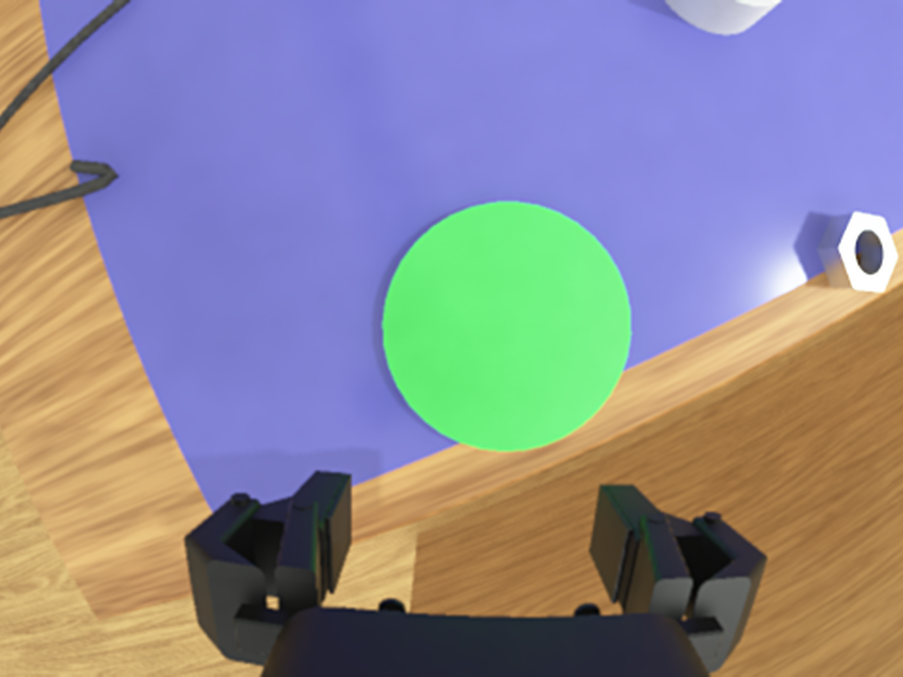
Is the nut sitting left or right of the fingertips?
right
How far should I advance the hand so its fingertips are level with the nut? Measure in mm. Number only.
66
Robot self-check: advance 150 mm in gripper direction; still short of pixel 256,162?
no
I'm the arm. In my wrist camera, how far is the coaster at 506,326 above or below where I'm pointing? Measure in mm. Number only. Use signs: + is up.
+45
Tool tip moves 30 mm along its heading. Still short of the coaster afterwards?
yes
